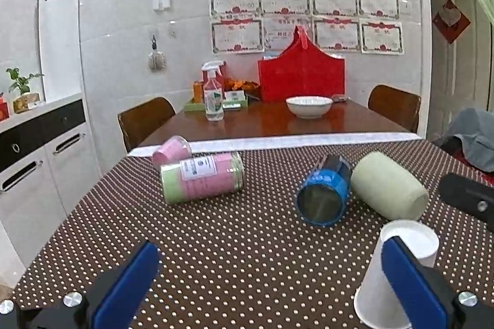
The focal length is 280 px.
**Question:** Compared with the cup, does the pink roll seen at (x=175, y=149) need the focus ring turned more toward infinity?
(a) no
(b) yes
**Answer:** (b)

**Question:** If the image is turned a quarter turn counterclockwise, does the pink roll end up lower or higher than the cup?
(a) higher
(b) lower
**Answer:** (b)

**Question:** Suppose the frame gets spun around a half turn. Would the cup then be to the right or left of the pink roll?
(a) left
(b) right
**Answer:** (a)

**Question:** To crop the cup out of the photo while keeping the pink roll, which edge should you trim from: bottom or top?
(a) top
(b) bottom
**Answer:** (b)

